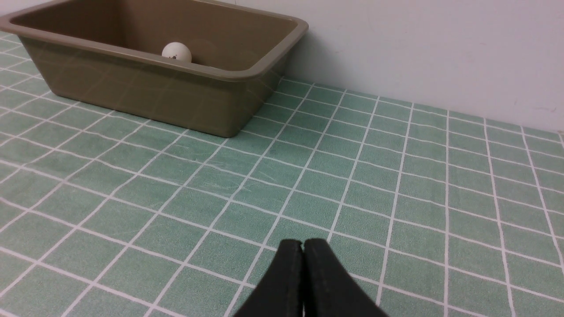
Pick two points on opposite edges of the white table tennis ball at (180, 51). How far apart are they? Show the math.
True size ≈ 3.8 cm
Endpoints: (164, 48), (191, 54)
Size in pixels = sqrt((191 - 164)^2 + (54 - 48)^2) = 28 px
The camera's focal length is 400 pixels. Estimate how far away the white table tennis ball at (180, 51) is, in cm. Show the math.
Distance = focal length * true size / size in pixels = 400 * 3.8 / 28 = 54.3 cm
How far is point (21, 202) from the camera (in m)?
0.341
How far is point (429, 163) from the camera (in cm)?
45.5
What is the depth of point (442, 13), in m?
0.512
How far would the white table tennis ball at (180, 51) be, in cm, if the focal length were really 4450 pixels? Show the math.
Distance = focal length * true size / size in pixels = 4450 * 3.8 / 28 = 603.9 cm
